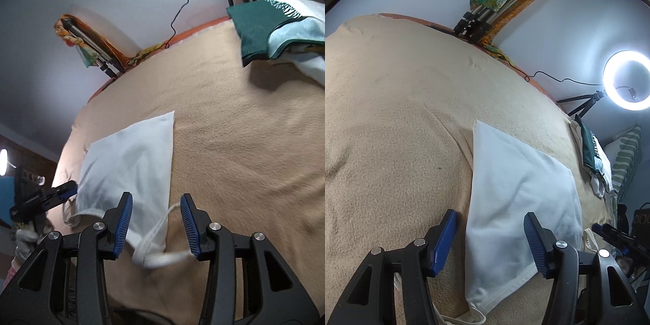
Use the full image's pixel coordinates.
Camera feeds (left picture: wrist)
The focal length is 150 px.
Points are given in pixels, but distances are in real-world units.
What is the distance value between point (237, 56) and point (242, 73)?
50mm

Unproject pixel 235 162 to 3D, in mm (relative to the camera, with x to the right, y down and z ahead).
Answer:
(70, 0, 135)

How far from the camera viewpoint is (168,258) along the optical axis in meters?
0.128

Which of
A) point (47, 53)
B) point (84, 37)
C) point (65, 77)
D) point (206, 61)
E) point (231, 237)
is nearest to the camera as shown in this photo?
point (231, 237)

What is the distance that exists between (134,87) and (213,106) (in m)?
0.241

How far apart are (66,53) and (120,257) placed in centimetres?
71.3

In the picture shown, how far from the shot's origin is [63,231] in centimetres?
29.8

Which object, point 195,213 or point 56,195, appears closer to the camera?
point 195,213

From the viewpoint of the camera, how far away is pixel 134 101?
30.2 cm

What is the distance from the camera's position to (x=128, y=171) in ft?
0.661

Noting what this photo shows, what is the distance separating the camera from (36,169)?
1316 mm

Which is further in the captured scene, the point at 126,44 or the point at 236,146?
the point at 126,44

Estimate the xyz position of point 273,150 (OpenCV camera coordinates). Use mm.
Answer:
(102, -10, 114)

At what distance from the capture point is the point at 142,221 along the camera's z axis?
15.8 cm

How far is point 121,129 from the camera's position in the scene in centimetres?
26.7

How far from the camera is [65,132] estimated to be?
1044 mm

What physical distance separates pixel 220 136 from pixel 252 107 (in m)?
0.052

